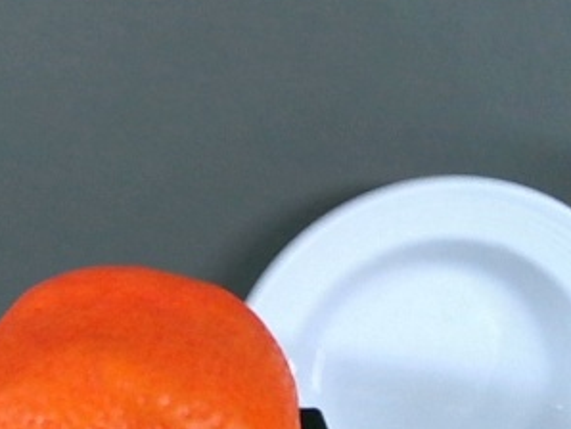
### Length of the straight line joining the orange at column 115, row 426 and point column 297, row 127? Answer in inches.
Roughly 11.3 inches.

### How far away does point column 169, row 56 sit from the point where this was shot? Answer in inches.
Maybe 14.5 inches.

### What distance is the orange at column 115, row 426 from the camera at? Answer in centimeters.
Approximately 10.9 centimeters.

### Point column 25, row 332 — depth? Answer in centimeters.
Its depth is about 12.2 centimeters.

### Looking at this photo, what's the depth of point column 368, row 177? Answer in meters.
The depth is 0.394 meters.

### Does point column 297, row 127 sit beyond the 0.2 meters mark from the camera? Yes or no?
yes

